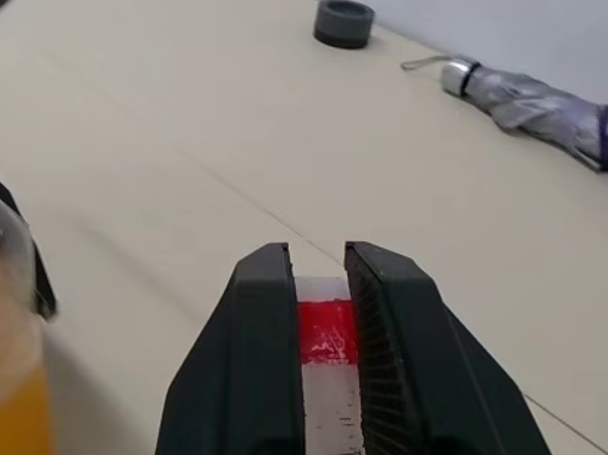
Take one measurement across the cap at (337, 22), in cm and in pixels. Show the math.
Actual size ≈ 6.0 cm
Edges: (317, 17), (369, 31)
Size in the image = √((369 - 317)² + (31 - 17)²) = 54 px
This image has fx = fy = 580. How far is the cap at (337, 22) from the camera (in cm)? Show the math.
Distance = focal length × actual size / size in the image = 580 × 6.0 / 54 = 64.4 cm
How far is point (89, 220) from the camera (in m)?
0.35
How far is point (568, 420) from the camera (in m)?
0.29
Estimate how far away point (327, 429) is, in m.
0.08
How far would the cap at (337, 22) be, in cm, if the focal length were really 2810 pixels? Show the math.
Distance = focal length × actual size / size in the image = 2810 × 6.0 / 54 = 312.2 cm
